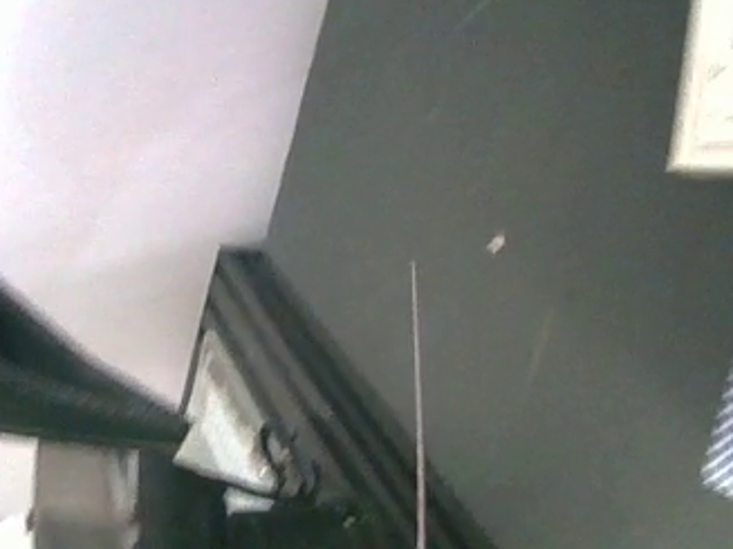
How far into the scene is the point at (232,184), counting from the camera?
Approximately 67.3 cm.
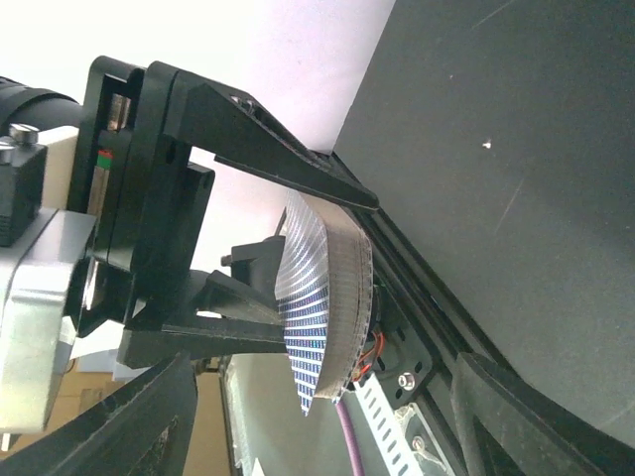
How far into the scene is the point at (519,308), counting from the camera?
Approximately 26.1 cm.
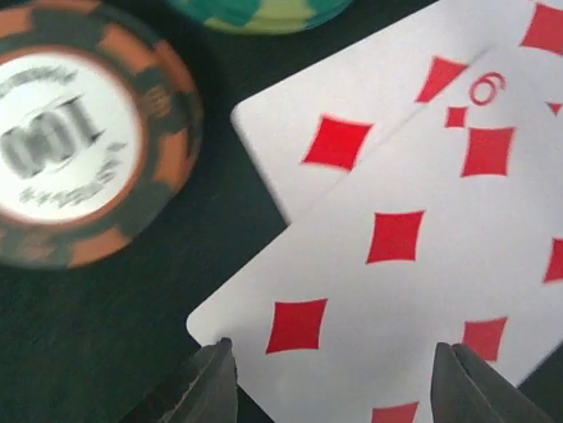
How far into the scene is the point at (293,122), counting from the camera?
Approximately 9.6 cm.
